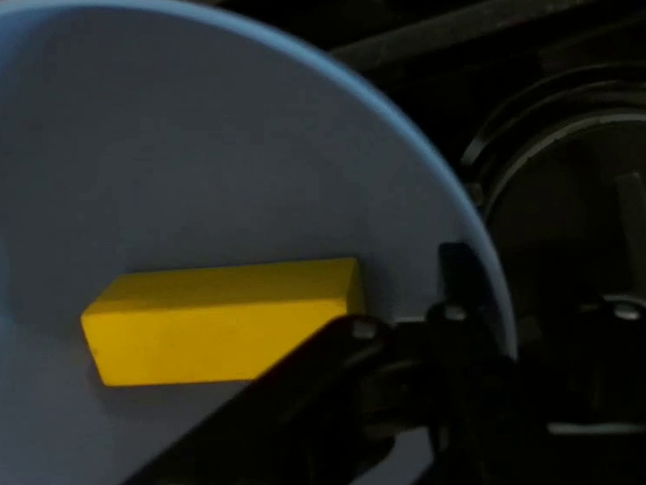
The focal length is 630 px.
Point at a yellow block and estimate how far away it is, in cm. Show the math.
Pixel: (190, 326)
Endpoints: (219, 268), (227, 380)
Apparent span = √((227 - 219)² + (380 - 268)²) = 112 px
True span ≈ 3.6 cm
Depth = focal length × true span / apparent span = 630 × 3.6 / 112 = 20.2 cm
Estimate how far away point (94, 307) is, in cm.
19.3
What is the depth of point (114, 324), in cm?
18.9
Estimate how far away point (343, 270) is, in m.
0.193
